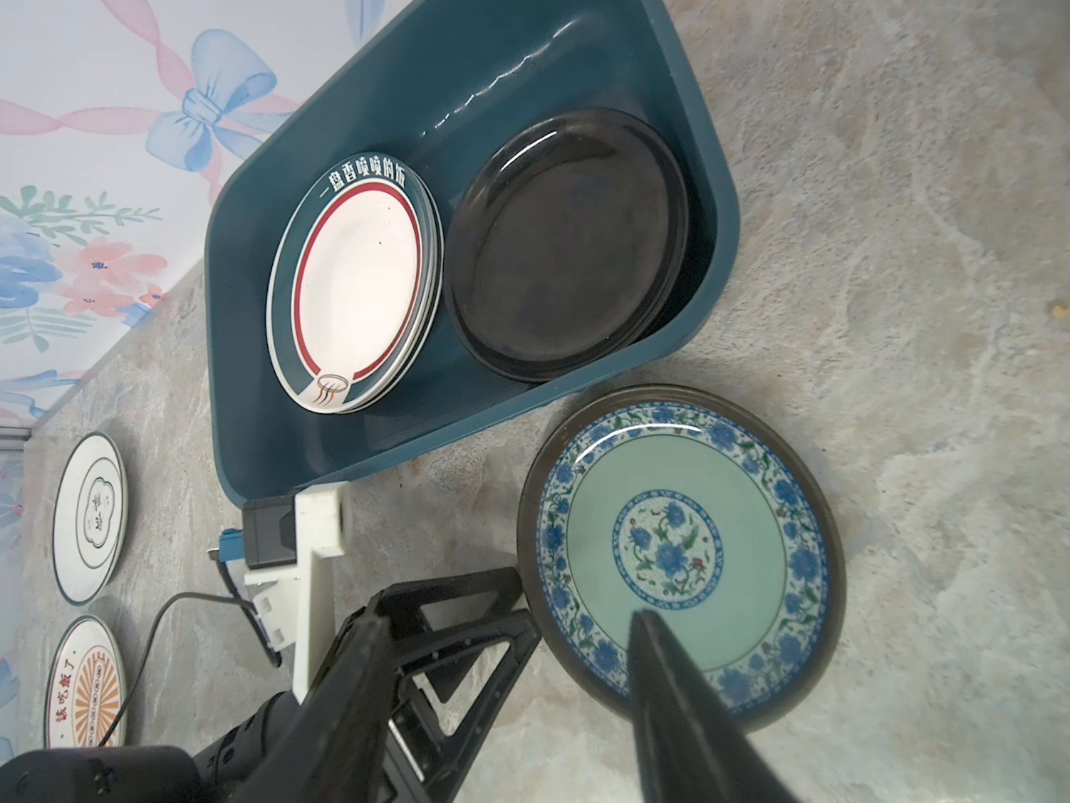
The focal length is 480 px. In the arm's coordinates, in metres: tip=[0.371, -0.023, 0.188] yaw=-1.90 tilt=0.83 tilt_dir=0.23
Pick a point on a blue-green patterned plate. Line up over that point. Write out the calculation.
Blue-green patterned plate: at (672, 513)
Where the gripper would land: (683, 551)
Error right in the picture ≈ -0.005 m
Error up in the picture ≈ 0.017 m
Picture right, in the arm's axes = (cos(yaw), sin(yaw)) = (cos(-1.90), sin(-1.90)) = (-0.323, -0.946)
Picture up, in the arm's axes = (-sin(yaw), cos(yaw)) = (0.946, -0.323)
Move = error right × picture right + error up × picture up = -0.005 × (-0.323, -0.946) + 0.017 × (0.946, -0.323) = (0.018, -0.001) m
Goal = tip + move = (0.371, -0.023) + (0.018, -0.001) = (0.389, -0.024) m
Length of the move = √(0.018² + (-0.001)²) = 0.018 m
Lined up already (within 0.02 m)? 0.018 < 0.02, so yes
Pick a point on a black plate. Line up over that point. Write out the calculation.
Black plate: at (568, 237)
Where the gripper would land: (683, 551)
Error right in the picture ≈ -0.049 m
Error up in the picture ≈ 0.162 m
Picture right, in the arm's axes = (cos(yaw), sin(yaw)) = (cos(-1.90), sin(-1.90)) = (-0.323, -0.946)
Picture up, in the arm's axes = (-sin(yaw), cos(yaw)) = (0.946, -0.323)
Move = error right × picture right + error up × picture up = -0.049 × (-0.323, -0.946) + 0.162 × (0.946, -0.323) = (0.169, -0.006) m
Goal = tip + move = (0.371, -0.023) + (0.169, -0.006) = (0.540, -0.029) m
Length of the move = √(0.169² + (-0.006)²) = 0.169 m
Lined up already (within 0.02 m)? 0.169 ≥ 0.02, so no
